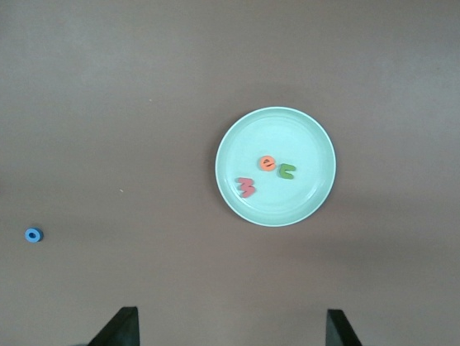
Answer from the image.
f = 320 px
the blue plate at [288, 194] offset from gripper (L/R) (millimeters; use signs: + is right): +71
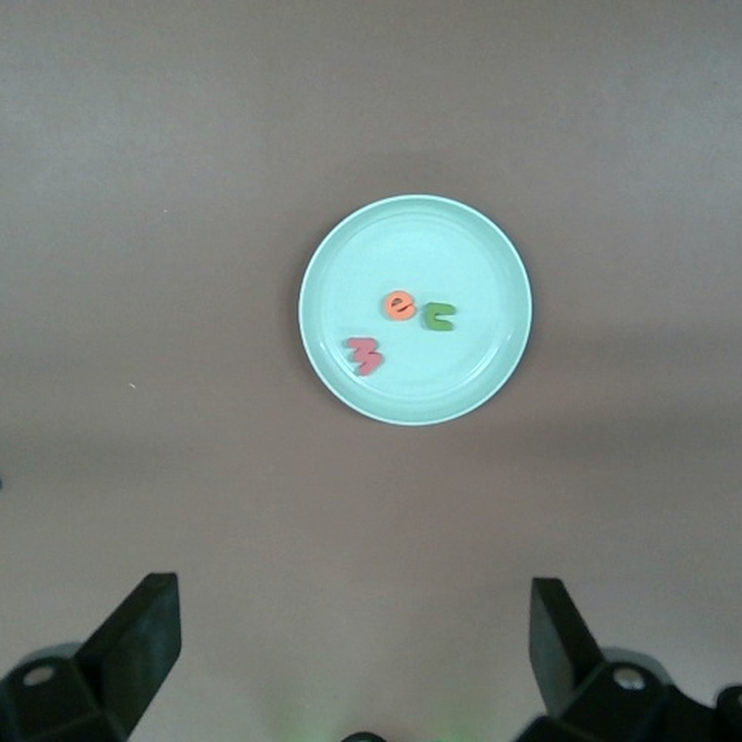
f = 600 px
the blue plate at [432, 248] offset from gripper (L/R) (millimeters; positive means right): +42
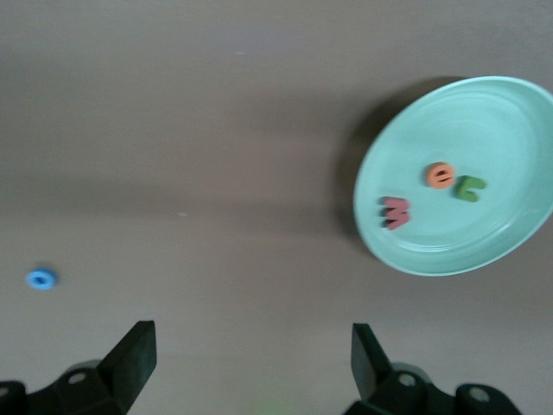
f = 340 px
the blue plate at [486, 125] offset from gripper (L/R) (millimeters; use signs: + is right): +201
